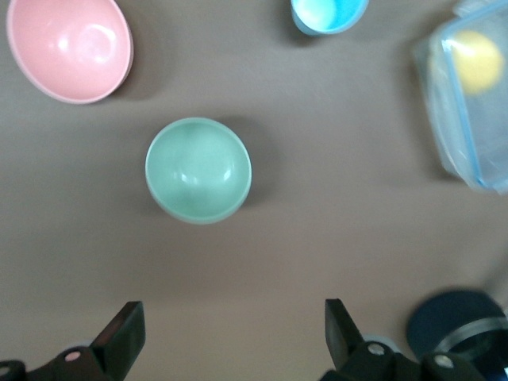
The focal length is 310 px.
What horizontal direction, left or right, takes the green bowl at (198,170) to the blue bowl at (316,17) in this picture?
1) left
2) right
2
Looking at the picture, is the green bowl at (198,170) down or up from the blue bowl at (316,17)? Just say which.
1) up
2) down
2
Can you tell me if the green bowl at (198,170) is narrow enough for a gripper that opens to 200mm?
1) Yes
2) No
1
